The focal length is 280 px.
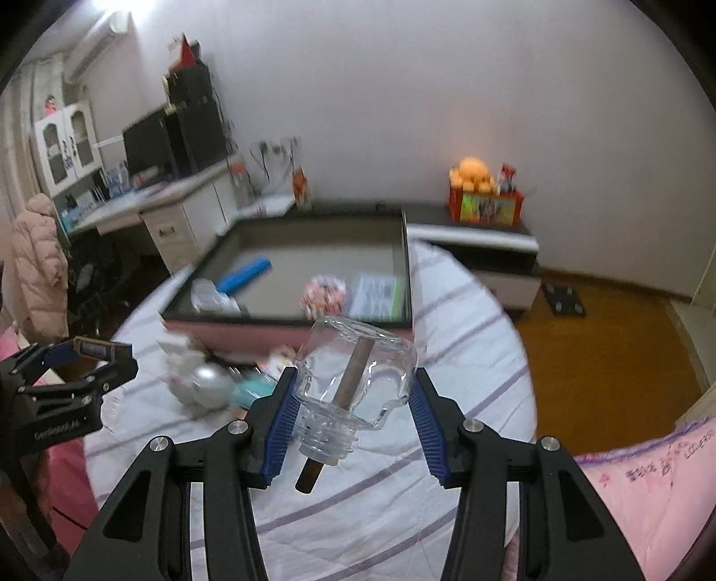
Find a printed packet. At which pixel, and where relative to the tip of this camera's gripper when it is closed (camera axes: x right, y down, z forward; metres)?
[374,293], offset (0.021, -0.050, 0.153)

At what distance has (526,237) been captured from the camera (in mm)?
992

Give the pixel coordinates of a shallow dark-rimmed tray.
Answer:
(405, 273)

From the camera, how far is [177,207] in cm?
92.7

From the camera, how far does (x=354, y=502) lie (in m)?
0.165

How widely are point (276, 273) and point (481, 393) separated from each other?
30.2 centimetres

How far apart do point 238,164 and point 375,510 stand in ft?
4.859

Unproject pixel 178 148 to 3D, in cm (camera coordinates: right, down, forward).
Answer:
(-80.1, -73.2, 92.9)

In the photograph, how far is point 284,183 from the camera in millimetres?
1336

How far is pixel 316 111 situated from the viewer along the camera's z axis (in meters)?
1.057

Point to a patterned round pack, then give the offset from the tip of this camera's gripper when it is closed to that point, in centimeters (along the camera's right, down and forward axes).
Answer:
[325,293], offset (-3.1, -5.1, 17.0)

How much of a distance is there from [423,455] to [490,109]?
1.345 m

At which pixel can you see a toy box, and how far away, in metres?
[486, 201], 1.011 metres

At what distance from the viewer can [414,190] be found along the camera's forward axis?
1254 millimetres

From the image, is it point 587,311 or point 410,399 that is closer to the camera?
point 410,399

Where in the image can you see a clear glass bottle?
(358,367)

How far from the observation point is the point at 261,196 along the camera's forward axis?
140.7 centimetres

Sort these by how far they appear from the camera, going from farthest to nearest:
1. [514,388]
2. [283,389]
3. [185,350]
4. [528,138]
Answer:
[528,138] > [185,350] > [514,388] > [283,389]

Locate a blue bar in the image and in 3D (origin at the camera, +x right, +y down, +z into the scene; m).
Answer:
(244,275), at (-0.149, -0.043, 0.361)

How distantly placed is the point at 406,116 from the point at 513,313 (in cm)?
105.2

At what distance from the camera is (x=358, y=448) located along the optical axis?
0.648 ft

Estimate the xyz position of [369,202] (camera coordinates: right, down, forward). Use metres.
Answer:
(0.087, -0.523, 1.314)

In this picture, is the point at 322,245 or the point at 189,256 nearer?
the point at 322,245
